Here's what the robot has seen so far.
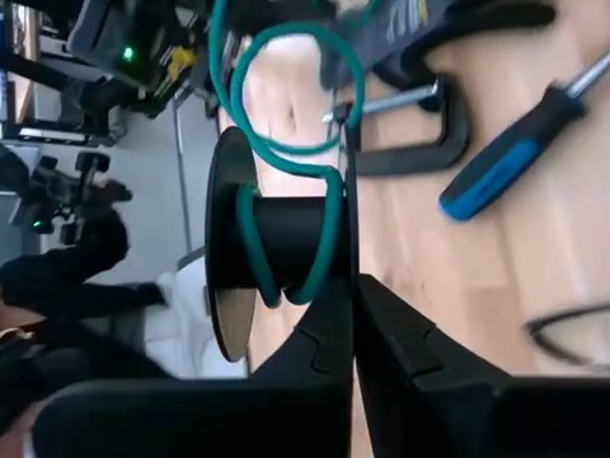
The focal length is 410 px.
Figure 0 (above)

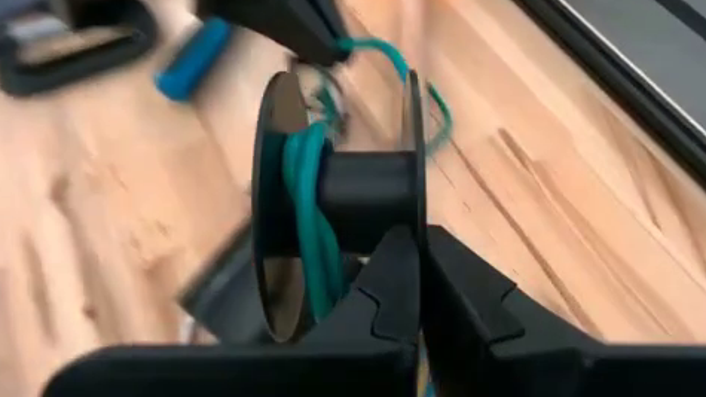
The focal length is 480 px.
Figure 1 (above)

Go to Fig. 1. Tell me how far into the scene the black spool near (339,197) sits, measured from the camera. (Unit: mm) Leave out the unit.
116
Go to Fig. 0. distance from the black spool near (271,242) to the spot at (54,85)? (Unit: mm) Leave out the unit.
856
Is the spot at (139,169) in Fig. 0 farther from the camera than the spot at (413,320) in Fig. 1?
Yep
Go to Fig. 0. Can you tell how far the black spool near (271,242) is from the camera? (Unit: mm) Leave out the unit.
120
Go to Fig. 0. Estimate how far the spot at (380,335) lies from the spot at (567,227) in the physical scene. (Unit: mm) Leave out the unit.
282
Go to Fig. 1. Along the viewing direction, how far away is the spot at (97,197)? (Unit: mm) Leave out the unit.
388
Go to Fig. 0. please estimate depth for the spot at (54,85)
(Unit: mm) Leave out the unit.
780
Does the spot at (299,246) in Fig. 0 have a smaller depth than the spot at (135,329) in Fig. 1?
Yep
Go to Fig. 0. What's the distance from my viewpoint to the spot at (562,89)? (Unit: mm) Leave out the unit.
273
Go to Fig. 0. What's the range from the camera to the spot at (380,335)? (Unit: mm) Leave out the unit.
73
